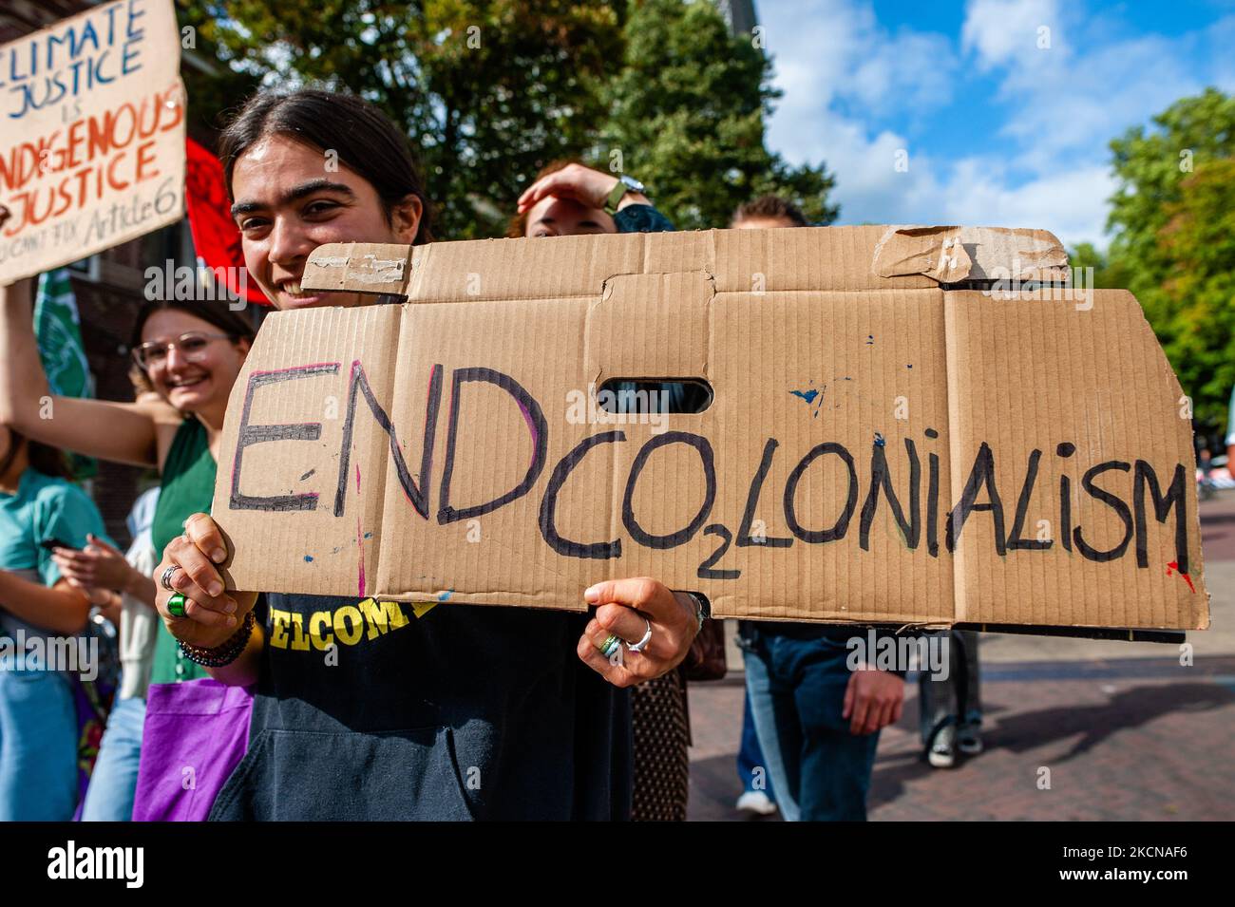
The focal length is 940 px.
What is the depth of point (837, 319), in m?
0.72
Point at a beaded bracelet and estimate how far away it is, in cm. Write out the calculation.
Location: (223, 650)
Edges: (193, 662), (256, 623)
Apparent size = sqrt((256 - 193)**2 + (662 - 623)**2) = 74 px
True size ~ 6.9 cm
Depth = focal length * true size / apparent size = 940 * 6.9 / 74 = 87.6 cm
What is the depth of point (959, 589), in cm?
69.1
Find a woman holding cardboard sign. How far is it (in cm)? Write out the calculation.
Location: (430, 663)
Edges: (262, 95), (469, 816)
Apparent size = sqrt((469 - 262)**2 + (816 - 95)**2) = 750 px
True size ~ 67.6 cm
Depth = focal length * true size / apparent size = 940 * 67.6 / 750 = 84.7 cm
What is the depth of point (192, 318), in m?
1.37
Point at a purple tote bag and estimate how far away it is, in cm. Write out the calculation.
Location: (189, 748)
Edges: (156, 821), (218, 683)
Apparent size = sqrt((218 - 156)**2 + (821 - 683)**2) = 151 px
True size ~ 15.6 cm
Depth = focal length * true size / apparent size = 940 * 15.6 / 151 = 97.1 cm
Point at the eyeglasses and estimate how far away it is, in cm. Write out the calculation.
Location: (181, 343)
Edges: (134, 359), (230, 336)
Apparent size = sqrt((230 - 134)**2 + (359 - 336)**2) = 99 px
True size ~ 14.1 cm
Depth = focal length * true size / apparent size = 940 * 14.1 / 99 = 133.9 cm
